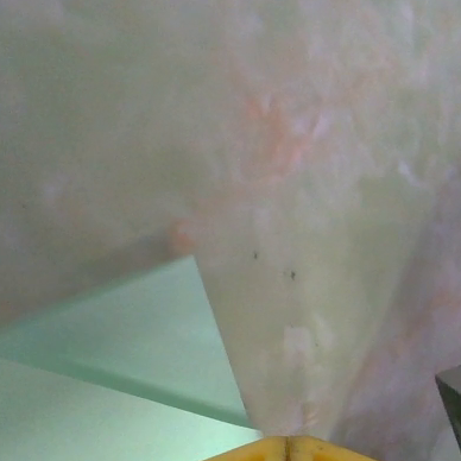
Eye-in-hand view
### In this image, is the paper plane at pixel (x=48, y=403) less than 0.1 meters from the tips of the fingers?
yes

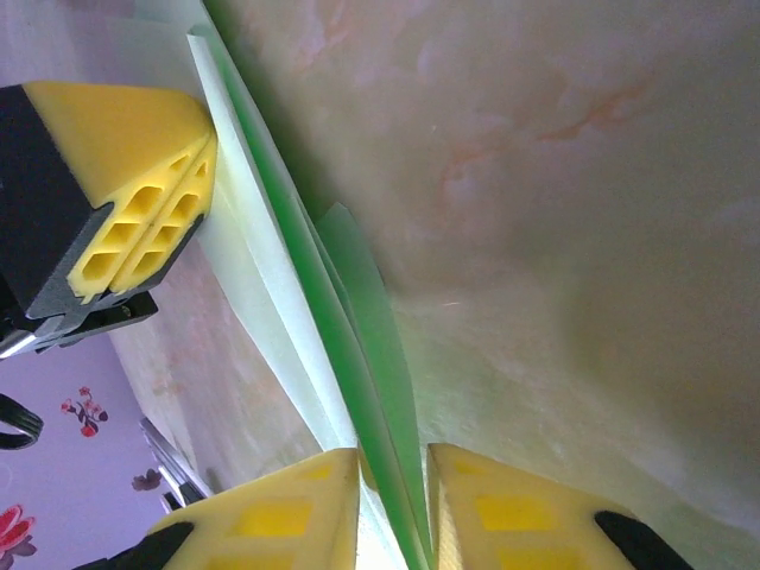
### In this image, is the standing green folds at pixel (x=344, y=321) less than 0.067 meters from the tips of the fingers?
yes

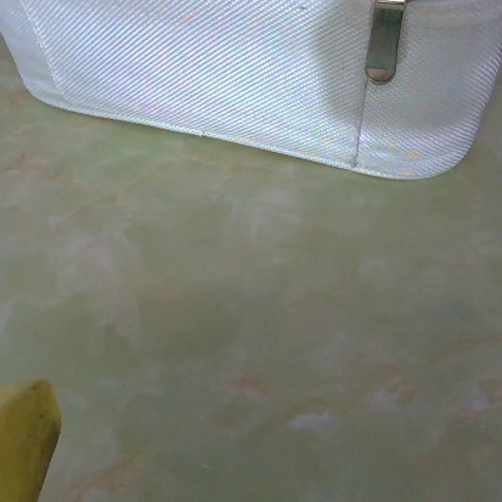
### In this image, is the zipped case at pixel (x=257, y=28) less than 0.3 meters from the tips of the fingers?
yes

